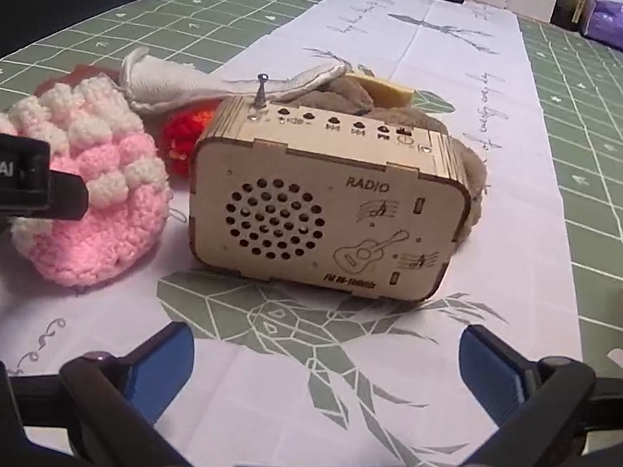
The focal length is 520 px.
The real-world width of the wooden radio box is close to 0.077 meters.
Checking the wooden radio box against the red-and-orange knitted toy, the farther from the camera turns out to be the red-and-orange knitted toy.
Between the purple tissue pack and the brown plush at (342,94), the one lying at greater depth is the purple tissue pack.
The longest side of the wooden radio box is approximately 0.113 meters.
